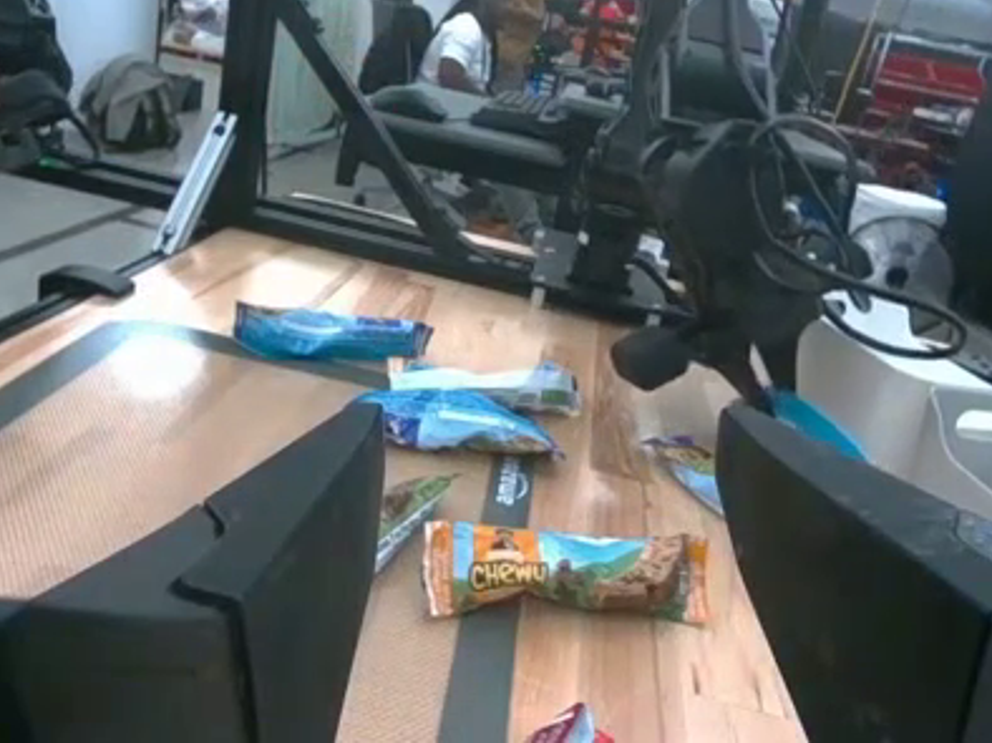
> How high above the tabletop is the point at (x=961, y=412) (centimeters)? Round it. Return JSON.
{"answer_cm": 7}
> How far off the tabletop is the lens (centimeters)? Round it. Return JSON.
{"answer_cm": 25}
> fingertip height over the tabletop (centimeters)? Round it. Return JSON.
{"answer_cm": 20}
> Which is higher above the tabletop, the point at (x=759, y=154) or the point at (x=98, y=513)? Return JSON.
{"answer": "point at (x=759, y=154)"}
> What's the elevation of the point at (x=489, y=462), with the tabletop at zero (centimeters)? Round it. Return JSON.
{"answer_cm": 0}
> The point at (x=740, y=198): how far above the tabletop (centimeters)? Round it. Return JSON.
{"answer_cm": 17}
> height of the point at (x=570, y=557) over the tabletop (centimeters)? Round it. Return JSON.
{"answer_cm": 3}
